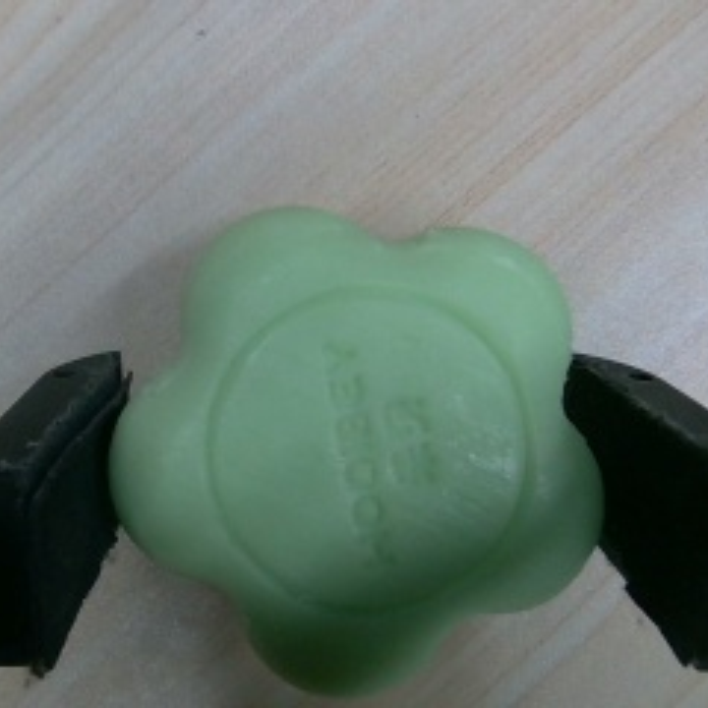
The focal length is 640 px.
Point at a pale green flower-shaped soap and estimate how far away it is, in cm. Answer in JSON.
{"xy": [358, 476], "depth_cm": 7.1}
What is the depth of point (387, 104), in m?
0.113
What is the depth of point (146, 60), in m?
0.112
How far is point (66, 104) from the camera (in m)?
0.112
